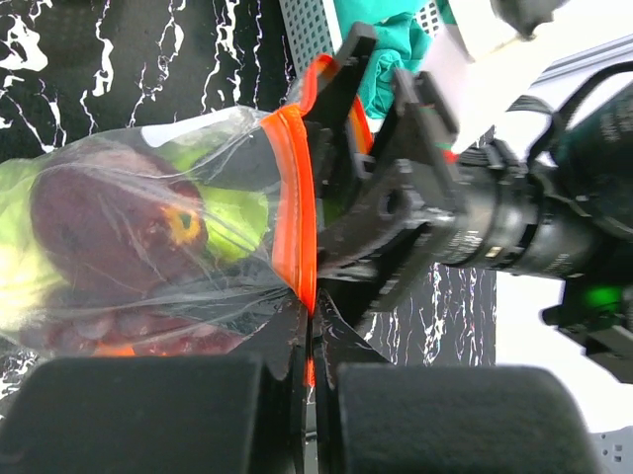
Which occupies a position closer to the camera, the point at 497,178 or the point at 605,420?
the point at 497,178

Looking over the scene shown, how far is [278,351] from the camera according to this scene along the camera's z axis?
0.085 m

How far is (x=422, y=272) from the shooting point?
12.0 cm

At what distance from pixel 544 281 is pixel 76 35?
0.898m

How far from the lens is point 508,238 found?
0.169 metres

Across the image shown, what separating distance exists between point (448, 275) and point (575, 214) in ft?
1.838

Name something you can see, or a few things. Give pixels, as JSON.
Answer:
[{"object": "zip-top bag", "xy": [147, 217]}]

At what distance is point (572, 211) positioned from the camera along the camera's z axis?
17.0cm

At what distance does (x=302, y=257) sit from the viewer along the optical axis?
0.128 m

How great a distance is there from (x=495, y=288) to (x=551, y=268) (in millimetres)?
736

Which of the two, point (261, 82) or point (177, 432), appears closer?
point (177, 432)

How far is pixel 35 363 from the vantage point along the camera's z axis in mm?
279

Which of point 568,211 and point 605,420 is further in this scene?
point 605,420

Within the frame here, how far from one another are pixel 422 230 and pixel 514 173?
0.298 ft

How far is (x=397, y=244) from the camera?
119 mm

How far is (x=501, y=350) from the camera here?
87.1cm

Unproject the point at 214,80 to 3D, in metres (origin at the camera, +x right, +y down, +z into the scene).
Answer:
(-0.107, -0.166, 0.397)

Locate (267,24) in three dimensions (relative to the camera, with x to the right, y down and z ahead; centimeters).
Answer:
(-5.9, -25.5, 44.9)
